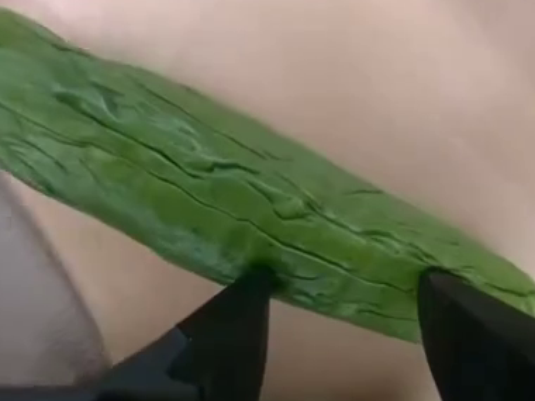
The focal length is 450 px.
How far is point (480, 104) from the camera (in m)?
0.116
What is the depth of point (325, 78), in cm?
11.4
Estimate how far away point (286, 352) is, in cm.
13.9
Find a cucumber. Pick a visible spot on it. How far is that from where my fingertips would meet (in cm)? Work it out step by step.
Where the fingertips would meet: pixel (349, 288), depth ≈ 10.9 cm
Cucumber: pixel (206, 169), depth ≈ 9.7 cm
Forward = object depth − fingertip depth = 9.7 − 10.9 = -1.2 cm
Right of the fingertips ≈ -3.2 cm
Down from the fingertips ≈ -2.7 cm
Total distance = √(forward² + right² + down²) = √((-1.2)² + (-3.2)² + (-2.7)²) = 4.4 cm
